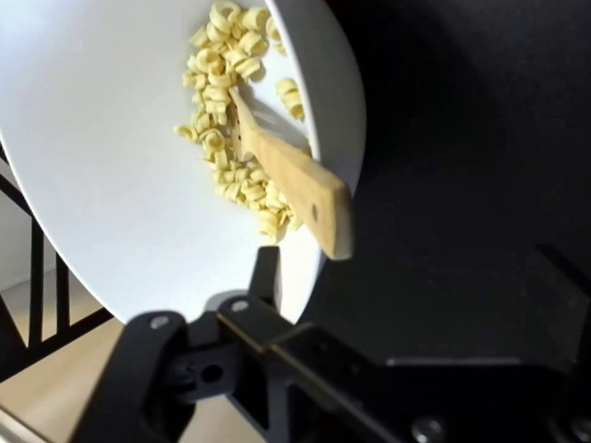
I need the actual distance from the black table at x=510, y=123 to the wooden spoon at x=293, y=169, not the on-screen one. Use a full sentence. A string stretched from the black table at x=510, y=123 to the wooden spoon at x=293, y=169 would measure 17.8 centimetres.
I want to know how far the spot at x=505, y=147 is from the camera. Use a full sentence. The camera sees the spot at x=505, y=147 at a depth of 29.4 centimetres.
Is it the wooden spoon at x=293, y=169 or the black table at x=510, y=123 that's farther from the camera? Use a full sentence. Between the wooden spoon at x=293, y=169 and the black table at x=510, y=123, the object deeper in the scene is the black table.
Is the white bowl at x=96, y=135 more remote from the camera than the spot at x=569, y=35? Yes
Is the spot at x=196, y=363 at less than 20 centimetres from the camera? Yes
